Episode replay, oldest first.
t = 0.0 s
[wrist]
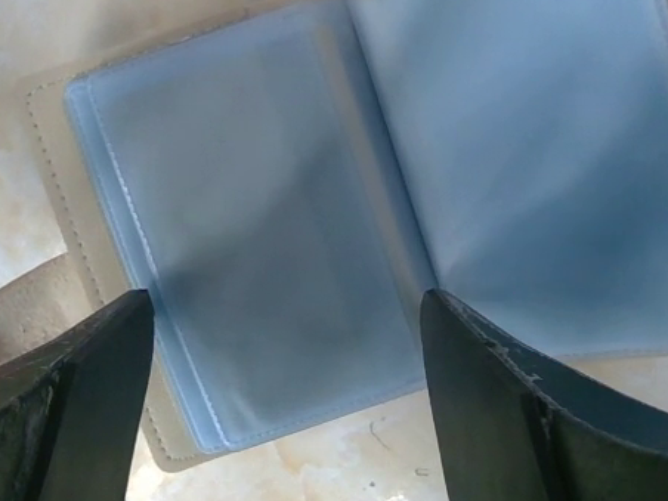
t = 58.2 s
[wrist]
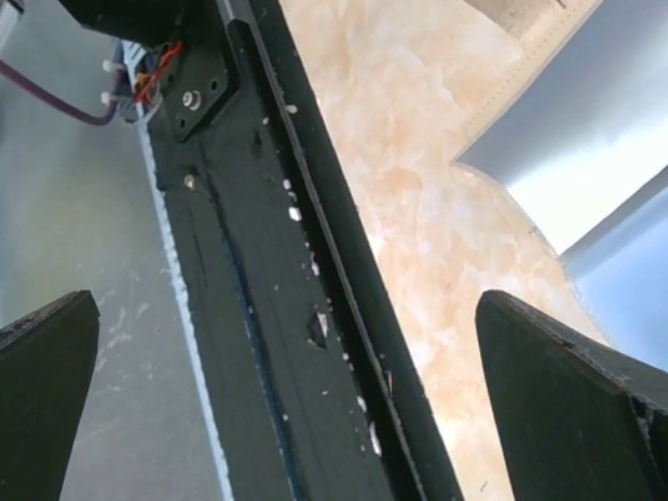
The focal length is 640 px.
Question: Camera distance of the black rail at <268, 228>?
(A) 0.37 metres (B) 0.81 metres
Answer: A

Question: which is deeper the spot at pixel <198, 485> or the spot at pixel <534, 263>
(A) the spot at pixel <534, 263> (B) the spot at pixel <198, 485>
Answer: B

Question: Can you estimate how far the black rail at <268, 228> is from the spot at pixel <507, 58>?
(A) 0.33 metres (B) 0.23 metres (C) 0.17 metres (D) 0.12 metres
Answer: C

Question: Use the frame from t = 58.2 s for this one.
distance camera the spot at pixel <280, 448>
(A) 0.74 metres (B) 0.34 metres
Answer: B

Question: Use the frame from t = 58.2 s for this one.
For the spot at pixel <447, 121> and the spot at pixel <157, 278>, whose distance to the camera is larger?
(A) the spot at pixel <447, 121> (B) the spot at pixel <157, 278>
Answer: B

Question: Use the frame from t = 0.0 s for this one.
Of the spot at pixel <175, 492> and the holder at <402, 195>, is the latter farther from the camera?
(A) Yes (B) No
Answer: B

